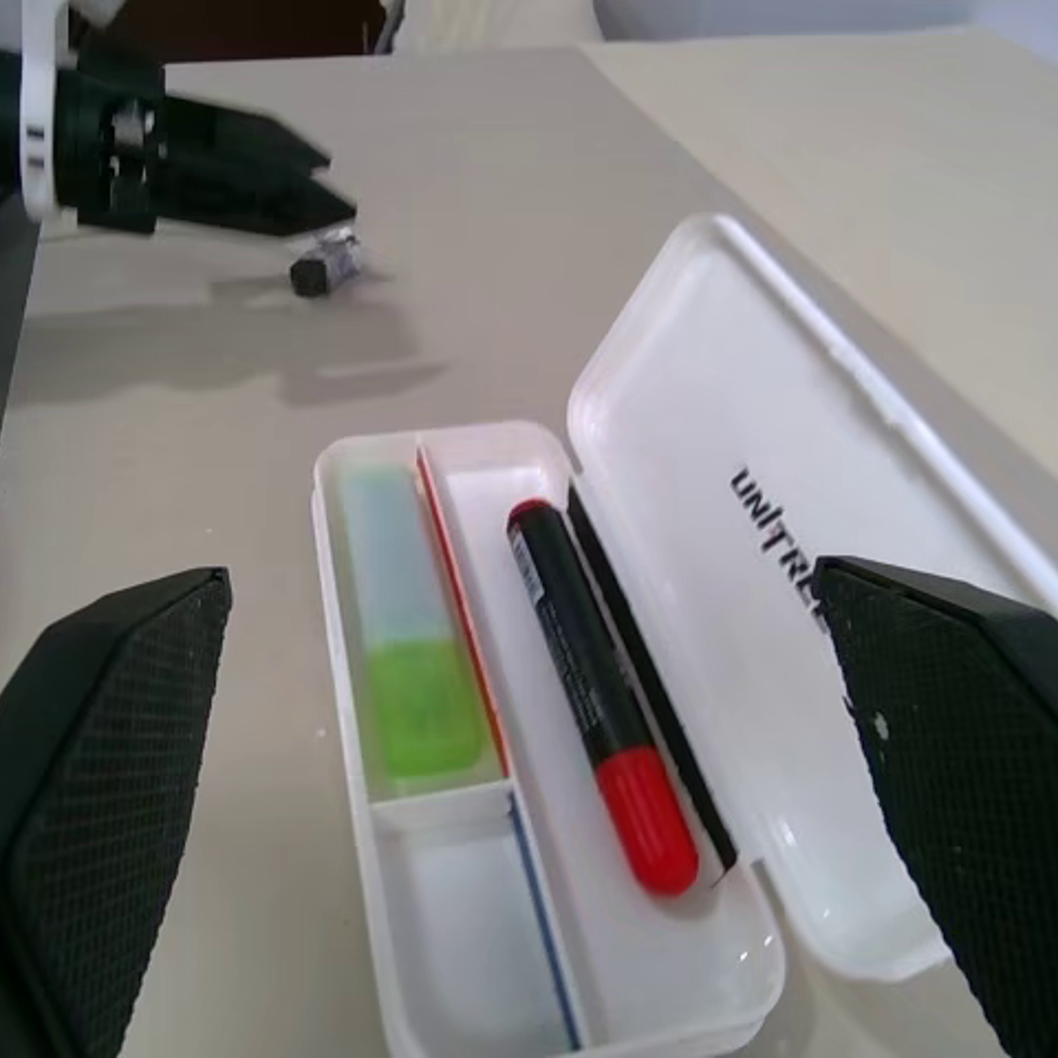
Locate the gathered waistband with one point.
not in view
Locate the red marker with one point.
(594, 691)
